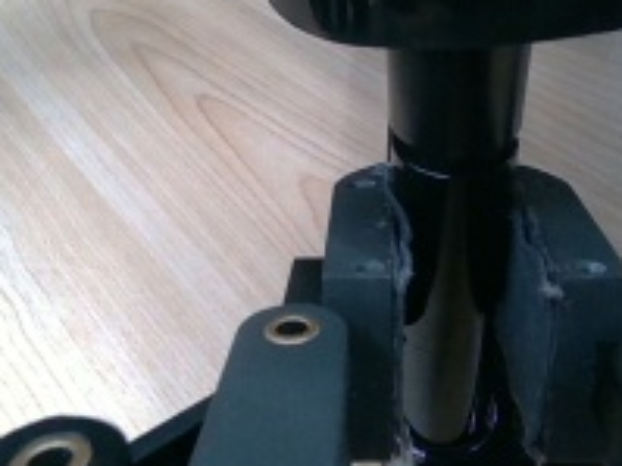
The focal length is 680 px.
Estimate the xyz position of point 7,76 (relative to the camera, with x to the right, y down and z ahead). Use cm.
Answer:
(-10.8, -5.7, 25.5)

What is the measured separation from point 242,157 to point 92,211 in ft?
0.146

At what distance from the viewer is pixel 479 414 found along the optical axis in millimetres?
96

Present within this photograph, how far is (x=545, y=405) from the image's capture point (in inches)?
3.04

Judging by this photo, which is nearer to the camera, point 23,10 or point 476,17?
point 476,17

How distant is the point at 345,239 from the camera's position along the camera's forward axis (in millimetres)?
83

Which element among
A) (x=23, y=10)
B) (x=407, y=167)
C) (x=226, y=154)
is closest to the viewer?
(x=407, y=167)

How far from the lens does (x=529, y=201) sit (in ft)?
0.284

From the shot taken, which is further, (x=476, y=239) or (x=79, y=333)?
(x=79, y=333)

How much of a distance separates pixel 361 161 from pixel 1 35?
16.6 centimetres

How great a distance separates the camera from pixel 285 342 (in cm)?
7.1

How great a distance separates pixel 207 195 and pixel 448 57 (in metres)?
0.129

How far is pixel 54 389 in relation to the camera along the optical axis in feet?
0.517

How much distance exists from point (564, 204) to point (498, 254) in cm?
1.1

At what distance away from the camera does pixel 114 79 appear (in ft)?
0.810

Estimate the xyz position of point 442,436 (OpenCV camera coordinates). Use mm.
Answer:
(19, 28, 96)

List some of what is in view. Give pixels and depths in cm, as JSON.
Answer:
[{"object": "glossy black post", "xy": [457, 111], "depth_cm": 8.0}, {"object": "table", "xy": [48, 95], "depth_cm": 24.3}]

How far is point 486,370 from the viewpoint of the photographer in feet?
0.315
